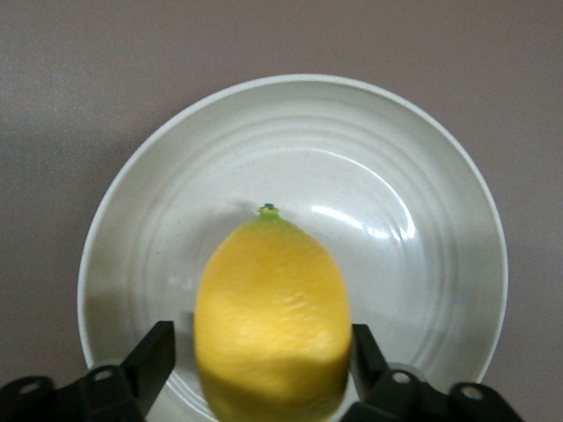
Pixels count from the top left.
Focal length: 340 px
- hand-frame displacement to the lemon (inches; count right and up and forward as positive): (0.3, 1.2, -2.0)
